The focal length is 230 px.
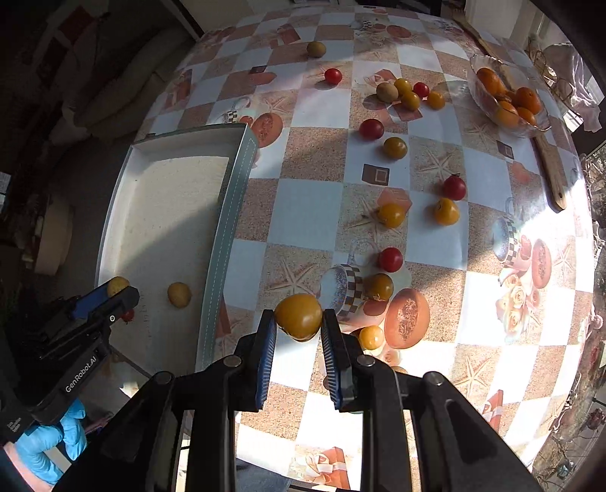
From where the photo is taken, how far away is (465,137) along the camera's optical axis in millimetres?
180

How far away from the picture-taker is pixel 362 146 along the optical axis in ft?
0.68

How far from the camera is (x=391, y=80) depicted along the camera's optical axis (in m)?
0.21

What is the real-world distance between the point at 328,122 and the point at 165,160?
225mm

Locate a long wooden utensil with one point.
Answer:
(549, 167)

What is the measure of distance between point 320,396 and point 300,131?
0.27 metres

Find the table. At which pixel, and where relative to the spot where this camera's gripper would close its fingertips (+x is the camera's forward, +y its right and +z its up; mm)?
(310, 110), offset (99, 14, 206)

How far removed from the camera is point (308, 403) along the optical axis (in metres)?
0.19

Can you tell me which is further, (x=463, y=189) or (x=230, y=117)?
(x=230, y=117)

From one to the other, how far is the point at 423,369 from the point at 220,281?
0.21 meters

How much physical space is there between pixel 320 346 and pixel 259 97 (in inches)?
11.85

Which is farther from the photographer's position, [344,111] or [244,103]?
[244,103]

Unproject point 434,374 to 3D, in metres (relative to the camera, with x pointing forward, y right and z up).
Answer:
(0.062, 0.047, -0.040)

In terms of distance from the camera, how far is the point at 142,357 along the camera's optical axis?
23.5 centimetres

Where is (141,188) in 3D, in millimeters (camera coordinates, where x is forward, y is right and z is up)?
(277, -230, 103)

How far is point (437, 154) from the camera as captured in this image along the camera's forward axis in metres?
0.19

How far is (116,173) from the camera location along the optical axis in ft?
3.83

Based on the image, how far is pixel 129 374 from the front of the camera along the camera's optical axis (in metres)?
0.25

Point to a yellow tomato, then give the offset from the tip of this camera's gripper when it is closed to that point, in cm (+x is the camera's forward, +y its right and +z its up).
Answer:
(299, 316), offset (-2.0, 0.0, 0.9)

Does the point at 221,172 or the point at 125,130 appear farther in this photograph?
the point at 125,130
